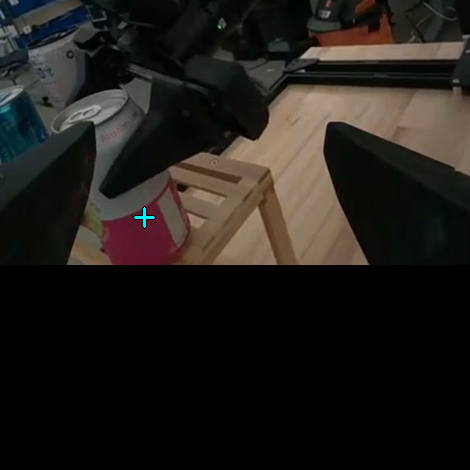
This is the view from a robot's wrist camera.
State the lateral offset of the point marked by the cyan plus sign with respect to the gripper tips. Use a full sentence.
Measured sideways from the fingers, the position of the point marked by the cyan plus sign is 35 millimetres left.
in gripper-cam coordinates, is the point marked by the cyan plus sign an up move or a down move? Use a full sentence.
For pointing at the point marked by the cyan plus sign, the required shift in the wrist image is down.
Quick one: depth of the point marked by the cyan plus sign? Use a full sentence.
Relative to the camera, the point marked by the cyan plus sign sits at a depth of 256 millimetres.
